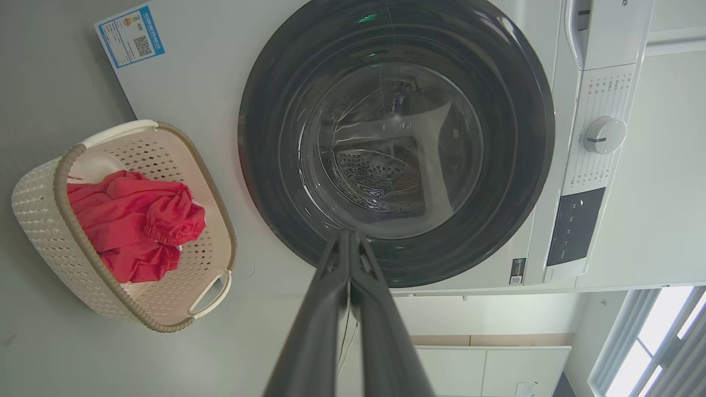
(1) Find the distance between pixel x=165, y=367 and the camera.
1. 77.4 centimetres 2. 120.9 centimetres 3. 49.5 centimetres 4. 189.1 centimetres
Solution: 3
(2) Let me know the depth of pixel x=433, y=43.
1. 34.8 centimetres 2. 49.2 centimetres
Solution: 1
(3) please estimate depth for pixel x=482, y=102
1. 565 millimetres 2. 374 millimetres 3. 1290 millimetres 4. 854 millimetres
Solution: 2
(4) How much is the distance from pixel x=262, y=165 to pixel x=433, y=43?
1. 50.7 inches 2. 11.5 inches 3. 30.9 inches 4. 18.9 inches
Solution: 2
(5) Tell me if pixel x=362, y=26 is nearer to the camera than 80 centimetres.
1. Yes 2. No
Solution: 1
